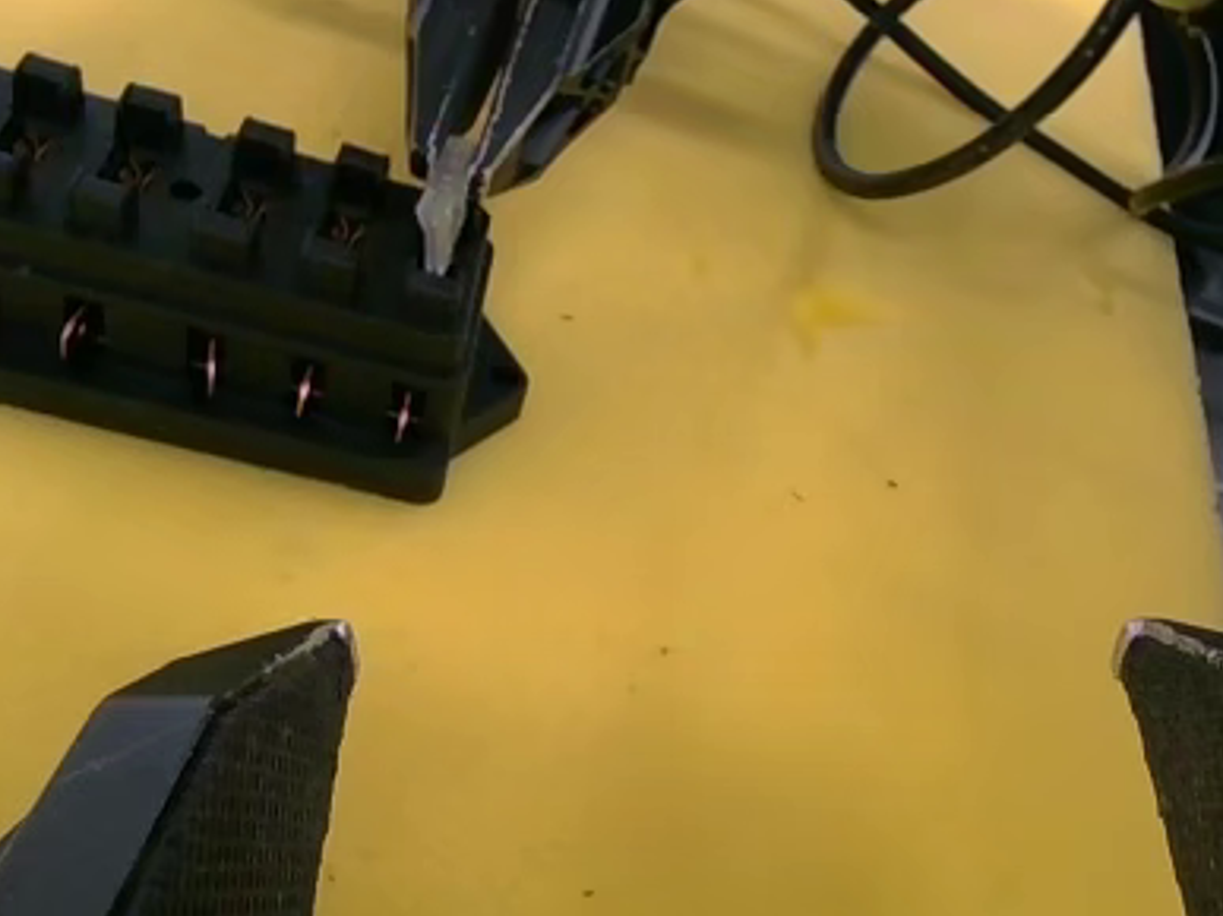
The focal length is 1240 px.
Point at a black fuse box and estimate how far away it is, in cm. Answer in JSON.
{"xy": [39, 244], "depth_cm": 17.2}
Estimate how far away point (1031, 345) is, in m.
0.268
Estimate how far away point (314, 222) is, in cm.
18.0
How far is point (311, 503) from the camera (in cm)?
19.4
